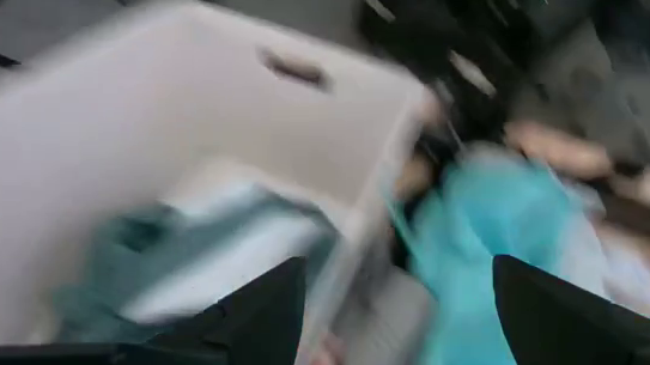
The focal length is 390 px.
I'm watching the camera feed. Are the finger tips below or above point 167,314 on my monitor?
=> above
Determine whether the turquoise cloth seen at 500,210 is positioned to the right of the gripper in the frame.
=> yes
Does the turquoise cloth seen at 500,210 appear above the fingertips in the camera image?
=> yes
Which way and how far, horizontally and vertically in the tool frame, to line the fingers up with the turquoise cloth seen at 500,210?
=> right 11.8 cm / down 7.7 cm
